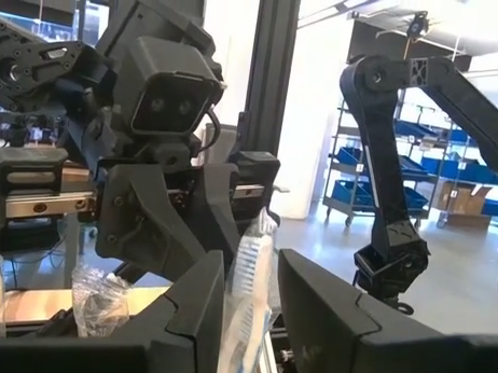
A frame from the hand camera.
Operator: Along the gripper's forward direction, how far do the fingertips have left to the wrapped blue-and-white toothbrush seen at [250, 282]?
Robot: Around 14 mm.
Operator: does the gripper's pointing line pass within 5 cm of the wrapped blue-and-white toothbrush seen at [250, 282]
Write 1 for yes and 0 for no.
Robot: 1
